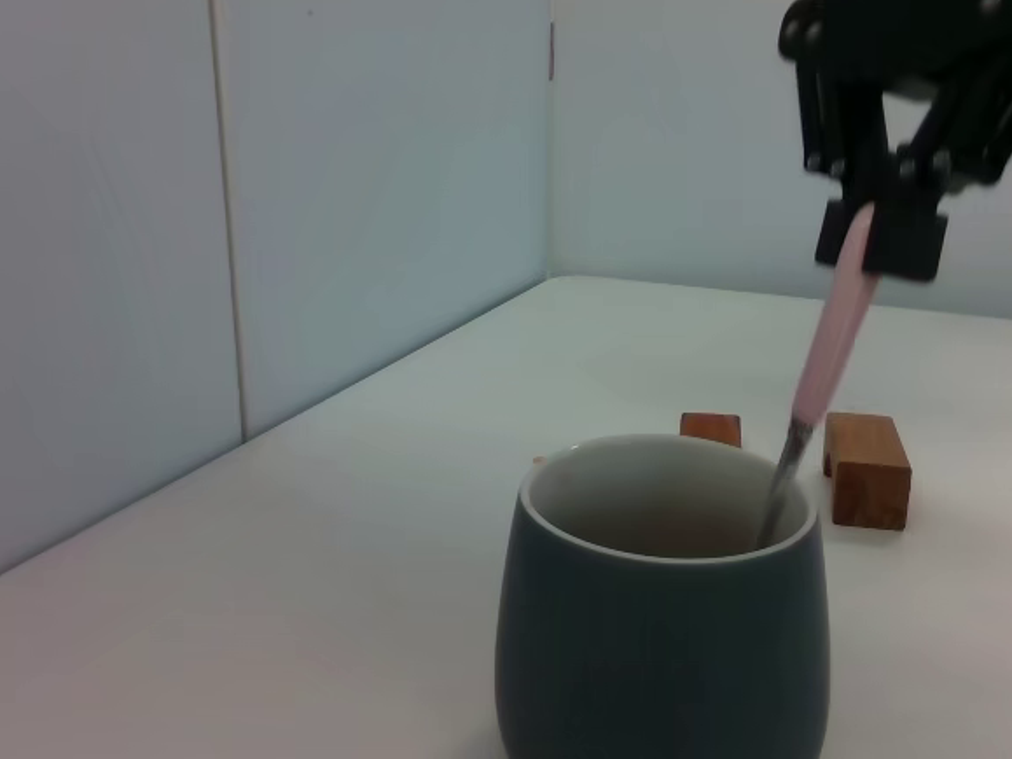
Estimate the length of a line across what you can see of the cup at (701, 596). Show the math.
Actual span: about 8.1 cm
Edges: (500, 596), (825, 596)
Span in pixels = 825 - 500 = 325 px
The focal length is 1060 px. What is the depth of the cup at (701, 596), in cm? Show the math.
Depth = focal length * actual span / span in pixels = 1060 * 8.1 / 325 = 26.4 cm
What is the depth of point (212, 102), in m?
0.485
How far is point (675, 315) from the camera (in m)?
0.771
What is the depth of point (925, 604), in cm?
39.4
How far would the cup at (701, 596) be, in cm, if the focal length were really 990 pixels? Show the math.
Depth = focal length * actual span / span in pixels = 990 * 8.1 / 325 = 24.7 cm
